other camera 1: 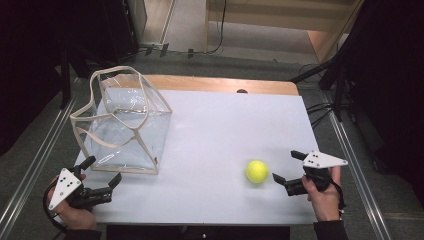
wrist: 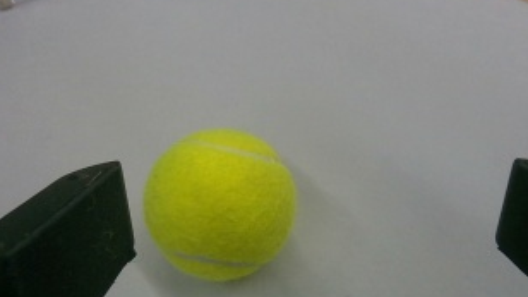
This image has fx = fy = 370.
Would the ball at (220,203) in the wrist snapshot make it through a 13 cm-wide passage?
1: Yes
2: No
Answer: 1
